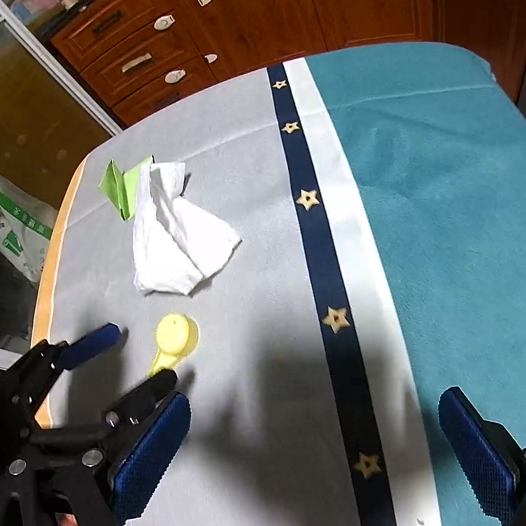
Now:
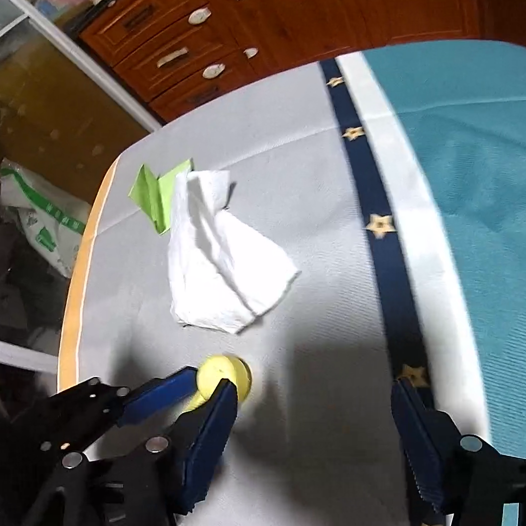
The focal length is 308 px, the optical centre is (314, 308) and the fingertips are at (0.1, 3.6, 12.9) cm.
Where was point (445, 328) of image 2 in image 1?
[363, 277]
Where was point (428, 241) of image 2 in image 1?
[348, 209]
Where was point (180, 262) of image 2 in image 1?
[142, 235]
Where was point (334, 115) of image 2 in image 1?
[275, 114]
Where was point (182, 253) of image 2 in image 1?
[145, 228]
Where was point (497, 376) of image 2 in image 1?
[412, 315]
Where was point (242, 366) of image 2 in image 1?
[191, 321]
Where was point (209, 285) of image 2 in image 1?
[167, 251]
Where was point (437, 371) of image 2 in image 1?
[357, 312]
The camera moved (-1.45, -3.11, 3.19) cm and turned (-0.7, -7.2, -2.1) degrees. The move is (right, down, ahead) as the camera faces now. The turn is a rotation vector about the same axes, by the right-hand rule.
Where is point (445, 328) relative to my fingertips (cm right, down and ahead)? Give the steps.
In image 1: (363, 277)
Lens distortion: small
Corrected for the turn = (363, 277) rotated by (0.7, 7.2, 2.1) degrees = (405, 275)
Shift in y = 275 - 328 = -53 px
Pixels from centre = 275 - 308 = -33 px
Depth = (focal length · move down - pixels from centre · move ahead) / shift = (308 · (-3.11) - (-33) · 3.19) / (-53) = (-957.88 - (-105.27)) / (-53) = -852.61 / (-53) = 16.1 cm
Right of the camera ≈ 7.3 cm
Down from the camera ≈ 1.1 cm
Offset = (right, down, depth) - fingertips = (7.3, 1.1, 16.1) - (0.1, 3.6, 12.9) = (7.2, -2.5, 3.2) cm
If I closed now, would that point be between the fingertips? no
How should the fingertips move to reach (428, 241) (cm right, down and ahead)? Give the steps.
In image 1: (348, 209)
Lens distortion: too large to triangulate
Depth by eye ≈ 16.8 cm
Right of the camera ≈ 6.6 cm
Down from the camera ≈ -3.9 cm
Offset = (right, down, depth) - fingertips = (6.6, -3.9, 16.8) - (0.1, 3.6, 12.9) = (6.5, -7.5, 3.9) cm
If I closed now, would that point be between the fingertips? no
